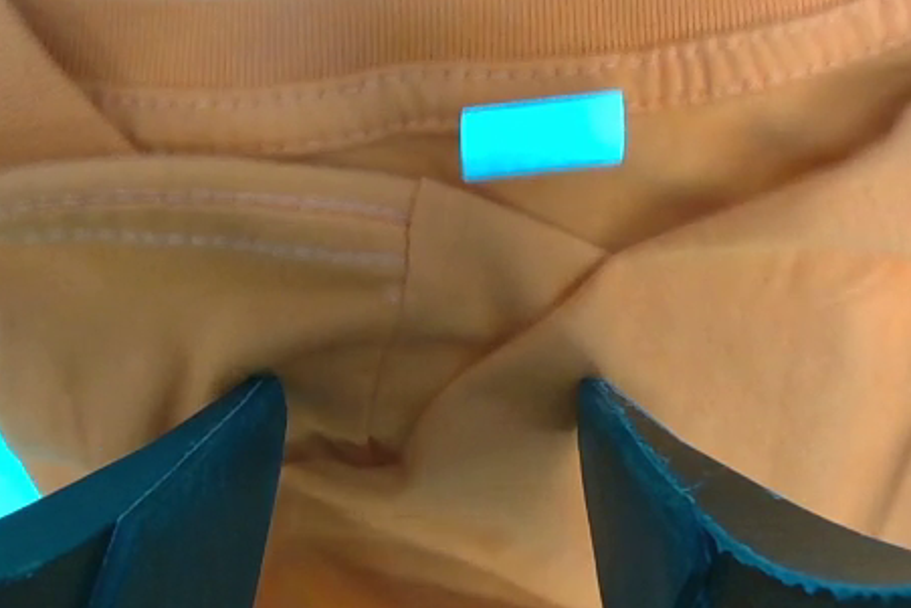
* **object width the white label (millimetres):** 12
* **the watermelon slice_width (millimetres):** No watermelon slice visible.
